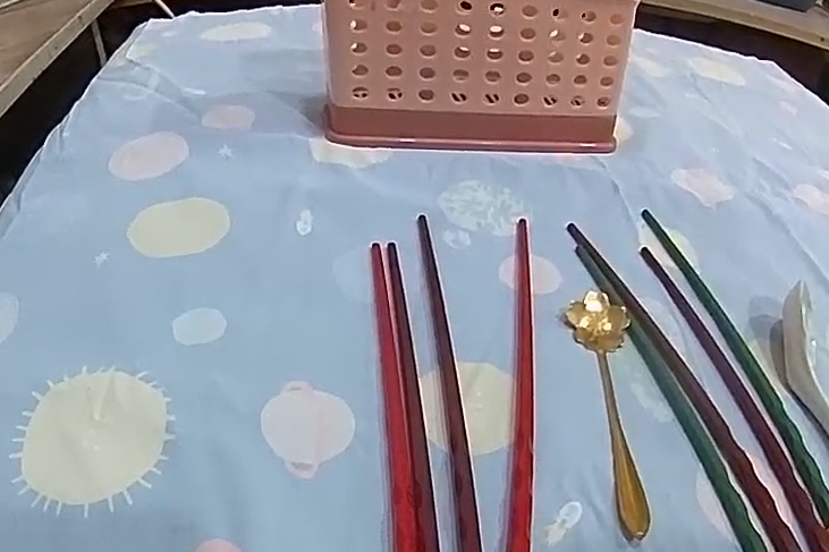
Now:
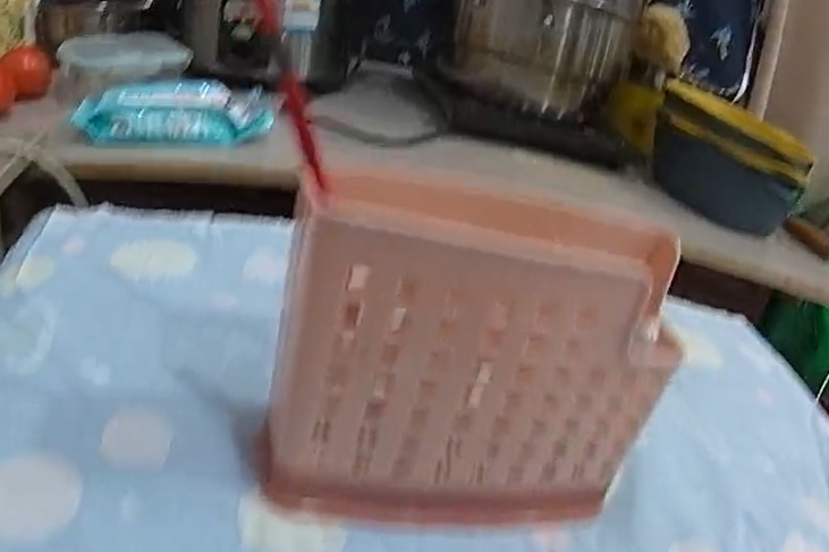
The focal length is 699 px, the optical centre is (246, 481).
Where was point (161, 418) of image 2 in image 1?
[247, 107]
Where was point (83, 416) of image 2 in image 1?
[186, 112]
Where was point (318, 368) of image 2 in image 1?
[343, 21]
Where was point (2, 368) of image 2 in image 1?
[121, 101]
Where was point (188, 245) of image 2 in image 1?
[264, 22]
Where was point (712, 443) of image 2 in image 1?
[727, 122]
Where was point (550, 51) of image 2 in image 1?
out of view
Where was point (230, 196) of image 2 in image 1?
out of view
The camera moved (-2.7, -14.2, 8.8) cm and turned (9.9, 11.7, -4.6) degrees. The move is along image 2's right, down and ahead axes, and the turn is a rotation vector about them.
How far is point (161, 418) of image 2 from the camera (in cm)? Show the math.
In image 1: (247, 107)
Lens distortion: too large to triangulate
Depth by eye ≈ 35.2 cm
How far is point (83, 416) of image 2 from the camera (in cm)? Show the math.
In image 1: (186, 112)
Lens distortion: too large to triangulate
Depth by eye ≈ 34.8 cm
